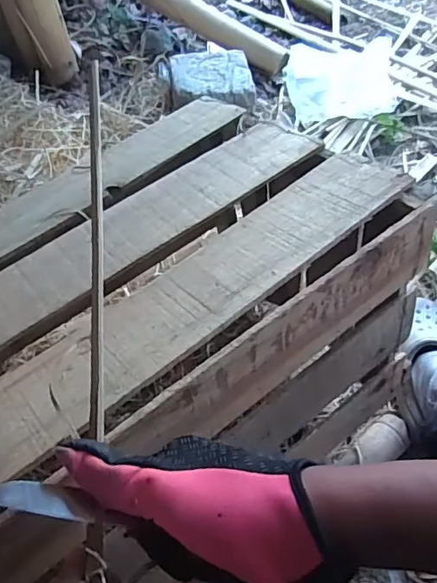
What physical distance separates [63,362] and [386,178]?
353 mm

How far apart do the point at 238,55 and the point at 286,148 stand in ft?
2.698

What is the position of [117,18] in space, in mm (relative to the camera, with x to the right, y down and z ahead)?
(-289, -777, 1475)

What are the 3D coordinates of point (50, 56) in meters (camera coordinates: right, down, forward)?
(-0.412, -0.575, 1.259)

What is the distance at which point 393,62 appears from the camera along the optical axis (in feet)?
4.413

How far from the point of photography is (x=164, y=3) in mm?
1345

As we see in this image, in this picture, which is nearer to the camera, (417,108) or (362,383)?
(362,383)

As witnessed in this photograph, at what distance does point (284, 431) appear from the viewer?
56.7 centimetres

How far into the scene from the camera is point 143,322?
445 millimetres

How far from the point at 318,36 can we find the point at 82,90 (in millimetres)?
660

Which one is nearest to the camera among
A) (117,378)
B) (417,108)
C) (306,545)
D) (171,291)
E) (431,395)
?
(306,545)

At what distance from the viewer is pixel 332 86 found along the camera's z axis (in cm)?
127.9

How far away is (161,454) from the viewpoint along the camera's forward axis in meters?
0.299

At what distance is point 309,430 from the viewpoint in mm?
612

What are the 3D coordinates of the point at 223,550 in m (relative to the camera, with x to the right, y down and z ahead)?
(0.002, 0.131, 0.263)

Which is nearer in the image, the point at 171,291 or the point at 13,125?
the point at 171,291

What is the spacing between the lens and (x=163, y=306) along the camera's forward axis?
1.489 ft

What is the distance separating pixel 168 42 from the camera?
142.7 centimetres

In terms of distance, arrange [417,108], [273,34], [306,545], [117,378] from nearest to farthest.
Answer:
[306,545] → [117,378] → [417,108] → [273,34]

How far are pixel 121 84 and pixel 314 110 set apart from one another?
49.3 centimetres

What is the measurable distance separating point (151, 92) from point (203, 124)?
718 mm

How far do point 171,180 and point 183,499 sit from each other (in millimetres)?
391
